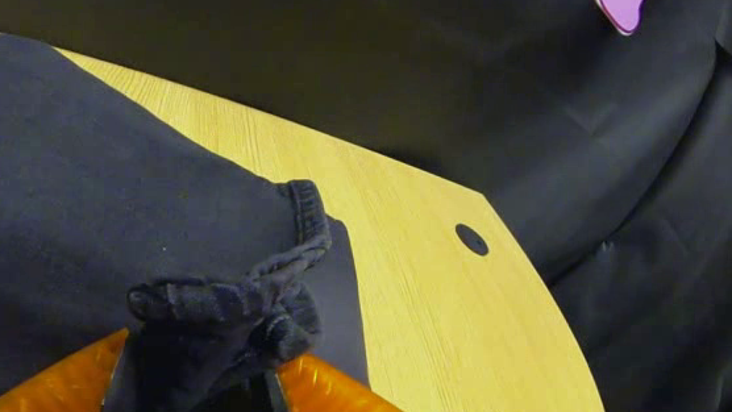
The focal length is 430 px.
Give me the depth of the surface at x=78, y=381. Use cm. 8.9 cm
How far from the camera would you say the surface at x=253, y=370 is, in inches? 4.9 in
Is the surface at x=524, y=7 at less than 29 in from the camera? yes
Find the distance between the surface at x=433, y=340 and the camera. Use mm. 323 mm
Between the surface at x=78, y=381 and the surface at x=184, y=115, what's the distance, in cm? 31.1 cm
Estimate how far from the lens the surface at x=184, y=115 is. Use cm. 34.5 cm
